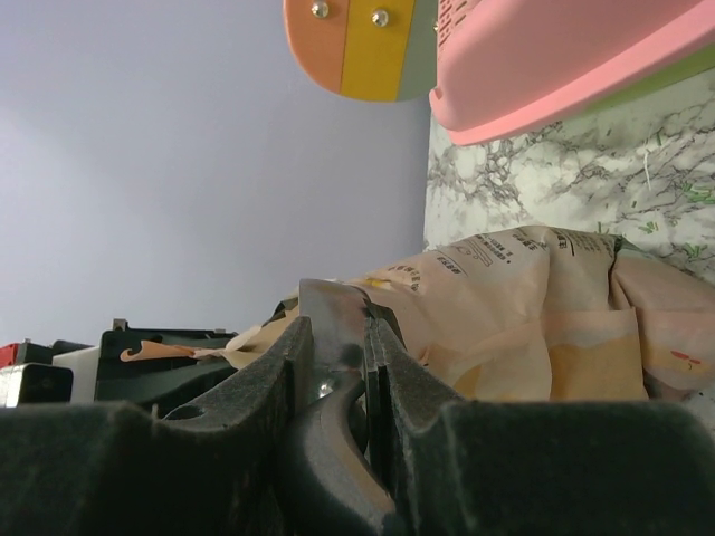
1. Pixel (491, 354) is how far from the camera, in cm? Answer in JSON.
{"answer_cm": 21.2}
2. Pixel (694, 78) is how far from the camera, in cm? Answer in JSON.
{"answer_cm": 24.9}
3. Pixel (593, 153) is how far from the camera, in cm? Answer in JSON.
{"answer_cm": 33.5}
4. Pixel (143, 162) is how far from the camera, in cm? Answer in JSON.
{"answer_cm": 77.6}
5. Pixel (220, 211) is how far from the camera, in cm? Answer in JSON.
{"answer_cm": 80.3}
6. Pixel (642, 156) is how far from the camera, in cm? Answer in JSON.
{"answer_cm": 28.5}
